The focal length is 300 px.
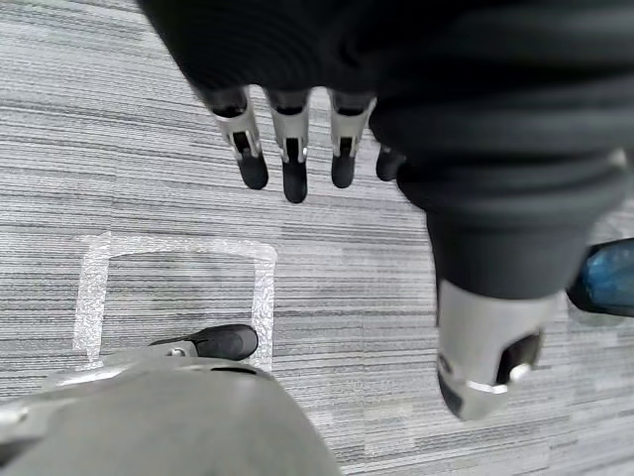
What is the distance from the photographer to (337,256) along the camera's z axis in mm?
615

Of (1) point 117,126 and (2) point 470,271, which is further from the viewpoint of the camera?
(1) point 117,126

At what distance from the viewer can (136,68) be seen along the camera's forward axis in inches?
21.65

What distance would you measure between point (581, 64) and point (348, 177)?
0.467ft

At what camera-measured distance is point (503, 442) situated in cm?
67.6

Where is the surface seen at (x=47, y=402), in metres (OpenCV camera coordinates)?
(-0.124, 0.069, 0.131)

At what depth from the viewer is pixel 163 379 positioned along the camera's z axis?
0.533 ft

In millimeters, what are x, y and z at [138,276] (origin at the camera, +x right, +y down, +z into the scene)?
(-325, 52, 517)

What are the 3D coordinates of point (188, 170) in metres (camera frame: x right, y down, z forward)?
(-0.256, -0.141, 0.556)

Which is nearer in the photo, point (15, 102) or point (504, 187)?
point (504, 187)

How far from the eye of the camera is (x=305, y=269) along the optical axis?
594 mm

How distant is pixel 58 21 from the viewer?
0.52 meters

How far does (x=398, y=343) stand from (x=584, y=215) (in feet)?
2.05

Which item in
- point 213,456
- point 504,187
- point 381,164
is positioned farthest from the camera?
point 381,164

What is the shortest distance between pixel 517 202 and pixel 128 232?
0.60 m

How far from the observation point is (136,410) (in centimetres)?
13.3

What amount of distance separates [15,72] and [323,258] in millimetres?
621

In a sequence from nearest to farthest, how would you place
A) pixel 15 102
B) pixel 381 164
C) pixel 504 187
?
pixel 504 187 < pixel 381 164 < pixel 15 102

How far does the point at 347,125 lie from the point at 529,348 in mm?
113

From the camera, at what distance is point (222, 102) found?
0.11m

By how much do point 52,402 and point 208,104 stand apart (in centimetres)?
14.7

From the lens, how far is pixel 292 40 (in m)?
0.06
